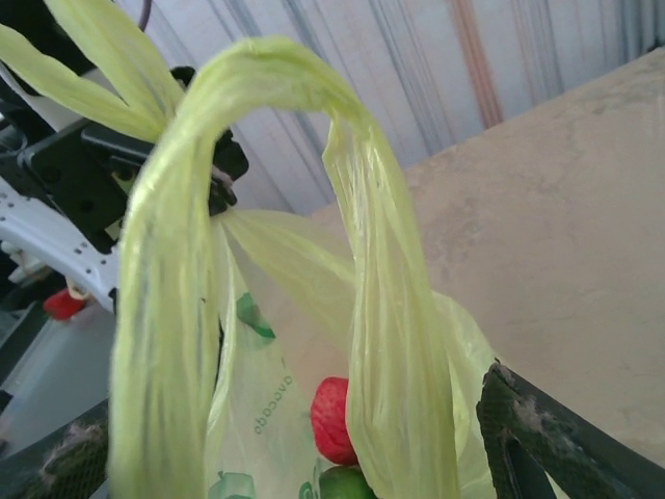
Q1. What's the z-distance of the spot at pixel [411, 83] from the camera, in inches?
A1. 26.8

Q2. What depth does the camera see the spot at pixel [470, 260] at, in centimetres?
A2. 46.2

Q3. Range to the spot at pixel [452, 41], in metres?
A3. 0.644

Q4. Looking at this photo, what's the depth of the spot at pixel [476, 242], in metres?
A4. 0.479

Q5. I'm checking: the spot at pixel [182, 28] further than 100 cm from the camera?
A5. No

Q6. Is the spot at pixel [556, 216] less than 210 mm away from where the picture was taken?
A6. No

